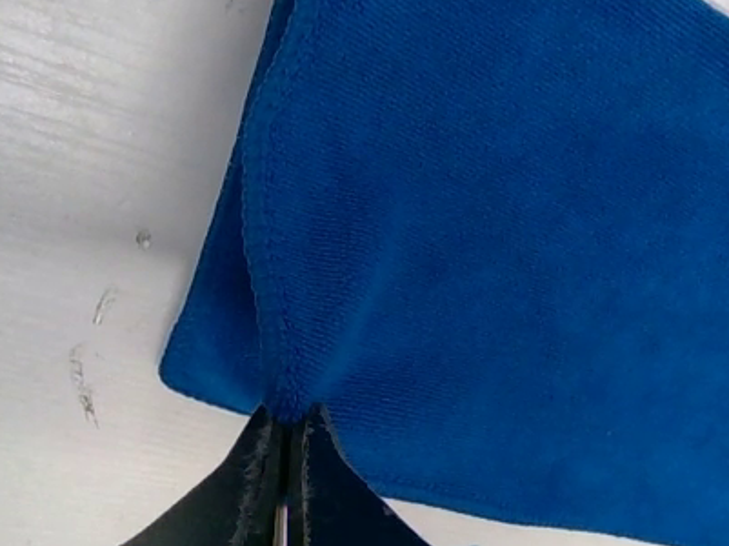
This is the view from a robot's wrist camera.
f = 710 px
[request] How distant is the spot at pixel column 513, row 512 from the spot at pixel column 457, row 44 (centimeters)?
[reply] approximately 15.8cm
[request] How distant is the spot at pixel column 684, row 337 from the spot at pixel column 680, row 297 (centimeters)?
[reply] approximately 1.5cm
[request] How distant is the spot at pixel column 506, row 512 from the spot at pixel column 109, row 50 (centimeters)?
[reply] approximately 18.8cm
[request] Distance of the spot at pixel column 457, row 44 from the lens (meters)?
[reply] approximately 0.164m
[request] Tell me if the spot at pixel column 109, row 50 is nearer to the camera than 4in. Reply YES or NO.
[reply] NO
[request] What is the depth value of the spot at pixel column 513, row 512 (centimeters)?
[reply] approximately 24.2cm
